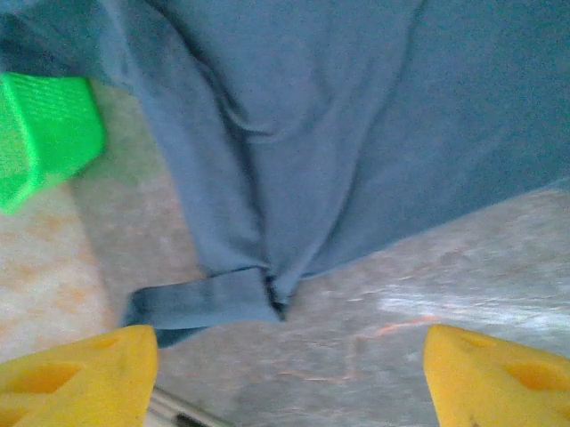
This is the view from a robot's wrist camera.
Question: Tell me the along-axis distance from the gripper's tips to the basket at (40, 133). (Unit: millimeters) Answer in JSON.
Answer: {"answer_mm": 295}

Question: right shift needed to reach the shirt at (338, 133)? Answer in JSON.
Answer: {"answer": true}

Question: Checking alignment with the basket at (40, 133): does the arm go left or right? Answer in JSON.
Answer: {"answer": "left"}

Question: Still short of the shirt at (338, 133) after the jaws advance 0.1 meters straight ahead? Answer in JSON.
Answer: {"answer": true}

